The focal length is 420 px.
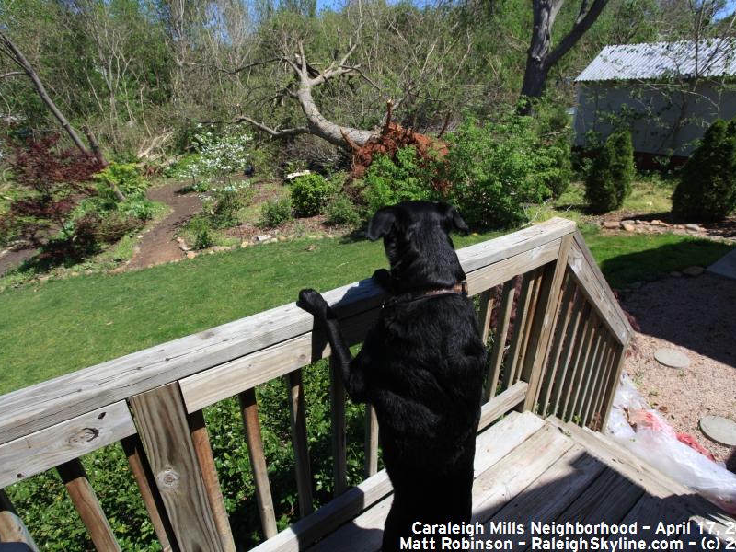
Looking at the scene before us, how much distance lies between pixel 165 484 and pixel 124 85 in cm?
2411

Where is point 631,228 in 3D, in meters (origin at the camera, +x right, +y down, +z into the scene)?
(5.29, -0.95, 8.65)

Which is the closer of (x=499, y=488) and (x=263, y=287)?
(x=499, y=488)

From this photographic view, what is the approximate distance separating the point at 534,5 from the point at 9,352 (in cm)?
1606

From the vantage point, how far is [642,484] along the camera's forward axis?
235 cm

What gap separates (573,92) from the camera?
21281 millimetres

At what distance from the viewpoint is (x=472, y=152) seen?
27.8 ft

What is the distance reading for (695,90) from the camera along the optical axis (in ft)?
41.3

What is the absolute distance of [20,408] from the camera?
838mm

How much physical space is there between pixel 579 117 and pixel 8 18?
77.1 ft

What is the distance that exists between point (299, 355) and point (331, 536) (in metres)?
0.94

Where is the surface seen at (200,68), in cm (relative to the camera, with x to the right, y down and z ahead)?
(-798, -983, 1952)

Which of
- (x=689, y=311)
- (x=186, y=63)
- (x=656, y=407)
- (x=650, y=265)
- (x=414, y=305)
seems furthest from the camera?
(x=186, y=63)

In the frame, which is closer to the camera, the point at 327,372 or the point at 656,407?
the point at 327,372

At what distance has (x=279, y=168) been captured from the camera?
1550cm

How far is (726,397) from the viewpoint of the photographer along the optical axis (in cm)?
446

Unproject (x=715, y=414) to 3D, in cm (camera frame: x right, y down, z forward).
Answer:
(344, 137, 430)

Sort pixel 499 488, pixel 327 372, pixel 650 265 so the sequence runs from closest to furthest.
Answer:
pixel 499 488
pixel 327 372
pixel 650 265

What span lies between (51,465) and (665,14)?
19.4m

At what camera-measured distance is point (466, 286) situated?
5.47 feet

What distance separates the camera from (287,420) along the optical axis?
2946mm

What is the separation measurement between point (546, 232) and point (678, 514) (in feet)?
5.19

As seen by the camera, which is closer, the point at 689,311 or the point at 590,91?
the point at 689,311
